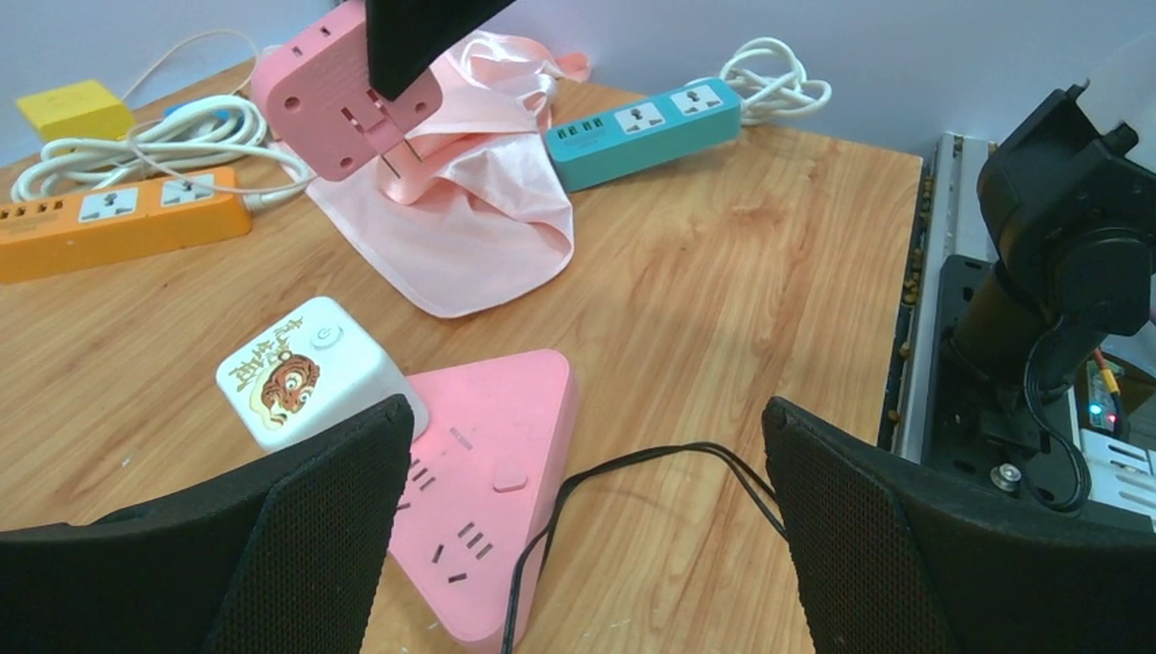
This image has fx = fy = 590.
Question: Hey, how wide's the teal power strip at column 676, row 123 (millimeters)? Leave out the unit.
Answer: 55

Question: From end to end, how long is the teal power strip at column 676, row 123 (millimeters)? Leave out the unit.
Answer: 157

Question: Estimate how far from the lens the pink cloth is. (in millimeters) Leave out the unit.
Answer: 435

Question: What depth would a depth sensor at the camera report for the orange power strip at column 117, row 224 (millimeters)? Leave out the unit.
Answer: 394

